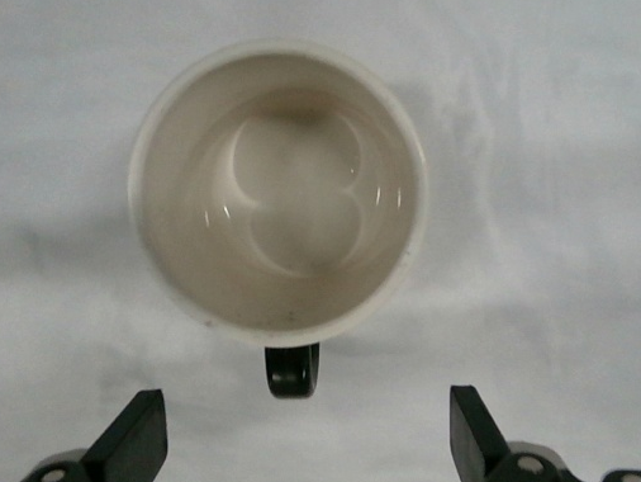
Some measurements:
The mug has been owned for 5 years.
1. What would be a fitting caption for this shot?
Empty mug beneath a waiting gripper
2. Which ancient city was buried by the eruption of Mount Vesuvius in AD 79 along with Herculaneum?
Pompeii was buried along with Herculaneum when Mount Vesuvius erupted in AD 79.
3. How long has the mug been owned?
The mug has been owned for 5 years.
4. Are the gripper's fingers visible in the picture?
Yes, at the bottom.
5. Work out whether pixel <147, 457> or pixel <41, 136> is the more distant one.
pixel <41, 136>
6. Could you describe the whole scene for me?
A mug with a pale interior and a black handle is seen from above, sitting on a light, slightly wrinkled cloth-like surface. Two black gripper fingers reach in from the bottom corners, one on each side of the handle.
